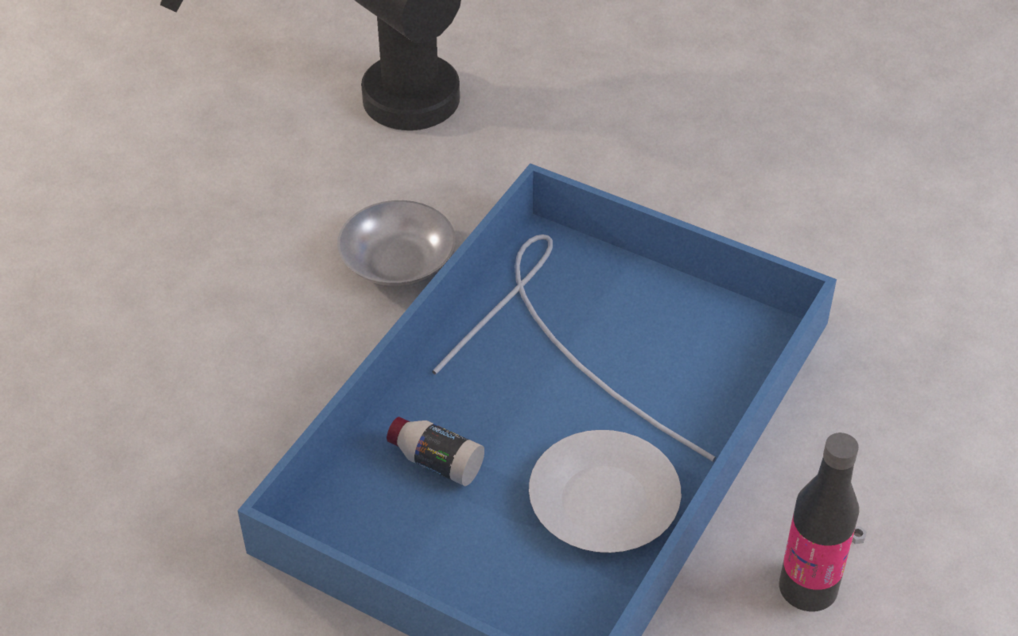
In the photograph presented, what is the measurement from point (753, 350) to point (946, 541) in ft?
1.036

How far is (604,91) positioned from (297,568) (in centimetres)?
85.4

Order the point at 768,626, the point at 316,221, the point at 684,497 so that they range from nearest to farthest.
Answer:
the point at 768,626, the point at 684,497, the point at 316,221

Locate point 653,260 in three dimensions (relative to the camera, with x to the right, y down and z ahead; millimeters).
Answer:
(175, -70, 1964)

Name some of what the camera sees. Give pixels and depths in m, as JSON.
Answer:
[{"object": "bottle", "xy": [437, 449], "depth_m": 1.713}, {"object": "nut", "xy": [860, 532], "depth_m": 1.690}]

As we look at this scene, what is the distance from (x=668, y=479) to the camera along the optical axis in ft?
5.631

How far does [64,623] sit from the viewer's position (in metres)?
1.622

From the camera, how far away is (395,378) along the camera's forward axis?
183.1 centimetres

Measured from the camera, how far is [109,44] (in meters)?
2.261

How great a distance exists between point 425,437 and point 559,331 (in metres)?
0.249

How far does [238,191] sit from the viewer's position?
2.054 meters

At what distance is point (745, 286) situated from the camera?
1912 mm

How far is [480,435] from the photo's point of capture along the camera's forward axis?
178.1cm

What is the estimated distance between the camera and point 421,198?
204.5 cm

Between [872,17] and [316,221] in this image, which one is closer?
[316,221]

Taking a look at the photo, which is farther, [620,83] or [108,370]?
[620,83]

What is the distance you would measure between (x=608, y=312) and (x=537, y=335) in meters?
0.091

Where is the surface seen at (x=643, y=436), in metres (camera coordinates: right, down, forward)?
(0.148, 0.130, 1.780)
